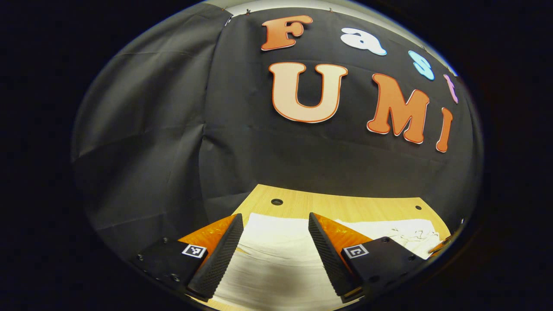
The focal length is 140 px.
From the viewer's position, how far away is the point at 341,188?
2.107ft

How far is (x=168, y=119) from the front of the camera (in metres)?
0.42

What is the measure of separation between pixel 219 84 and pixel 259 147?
409 mm

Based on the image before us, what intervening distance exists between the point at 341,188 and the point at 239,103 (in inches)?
27.01

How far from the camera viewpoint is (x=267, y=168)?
0.70 meters

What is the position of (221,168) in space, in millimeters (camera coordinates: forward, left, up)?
(719, 301, -64)

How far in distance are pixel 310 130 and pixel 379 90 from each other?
1.318 ft

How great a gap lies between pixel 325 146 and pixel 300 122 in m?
0.16

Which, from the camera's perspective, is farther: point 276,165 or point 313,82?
point 276,165

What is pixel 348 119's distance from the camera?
0.51m

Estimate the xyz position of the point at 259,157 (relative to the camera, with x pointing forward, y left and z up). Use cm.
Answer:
(68.7, 8.5, 0.3)

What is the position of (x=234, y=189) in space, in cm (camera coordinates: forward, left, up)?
(75.7, 24.4, -20.7)

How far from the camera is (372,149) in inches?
20.70

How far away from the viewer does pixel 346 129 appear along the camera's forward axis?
529 mm

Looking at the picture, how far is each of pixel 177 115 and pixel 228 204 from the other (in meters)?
0.63

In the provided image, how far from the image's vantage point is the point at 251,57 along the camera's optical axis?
49.0cm

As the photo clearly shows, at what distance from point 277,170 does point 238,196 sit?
1.000ft

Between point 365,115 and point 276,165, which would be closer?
point 365,115

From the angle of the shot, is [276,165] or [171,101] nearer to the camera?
[171,101]

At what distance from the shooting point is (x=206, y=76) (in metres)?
0.50

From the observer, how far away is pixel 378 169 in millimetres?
550
